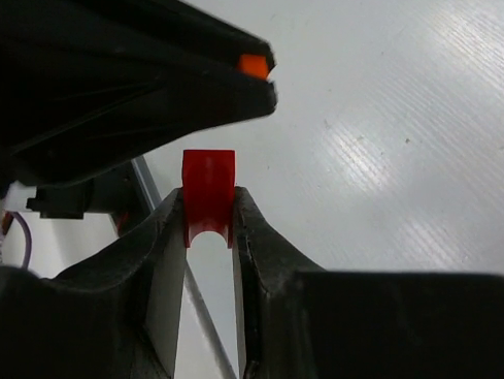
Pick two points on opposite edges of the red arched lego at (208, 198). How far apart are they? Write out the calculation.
Physical span ≈ 1.5 cm
Endpoints: (183, 198), (233, 198)
Span in pixels = 233 - 183 = 50 px
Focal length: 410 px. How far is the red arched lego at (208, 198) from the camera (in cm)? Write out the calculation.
Depth = focal length · physical span / span in pixels = 410 · 1.5 / 50 = 12.3 cm
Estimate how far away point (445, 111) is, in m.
0.29
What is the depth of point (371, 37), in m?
0.35
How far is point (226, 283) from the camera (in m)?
0.03
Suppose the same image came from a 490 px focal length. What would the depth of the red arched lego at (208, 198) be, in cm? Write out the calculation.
Depth = focal length · physical span / span in pixels = 490 · 1.5 / 50 = 14.7 cm
